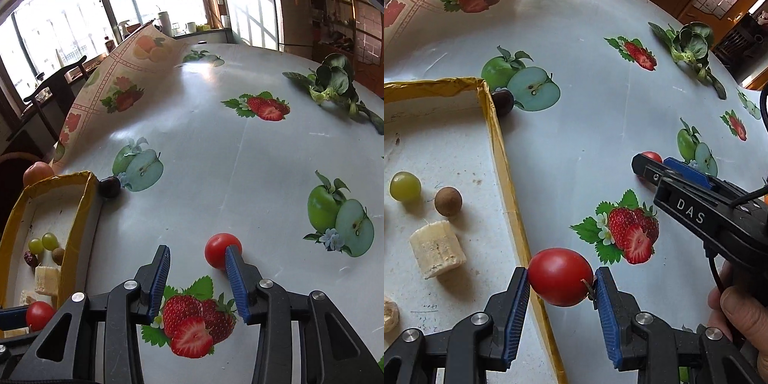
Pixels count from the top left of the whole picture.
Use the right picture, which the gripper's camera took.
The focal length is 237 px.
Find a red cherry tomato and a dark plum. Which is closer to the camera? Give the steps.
Red cherry tomato: pixel (560, 282), depth ≈ 10.8 cm
Dark plum: pixel (502, 101), depth ≈ 19.9 cm
Depths: 10.8 < 19.9
Closer to the camera: red cherry tomato
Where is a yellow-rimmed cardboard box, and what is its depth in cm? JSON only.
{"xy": [500, 145], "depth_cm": 16.1}
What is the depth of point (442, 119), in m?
0.191
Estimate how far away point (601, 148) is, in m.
0.239
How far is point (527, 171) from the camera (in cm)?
20.7
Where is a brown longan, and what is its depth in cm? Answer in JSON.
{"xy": [447, 201], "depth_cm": 15.6}
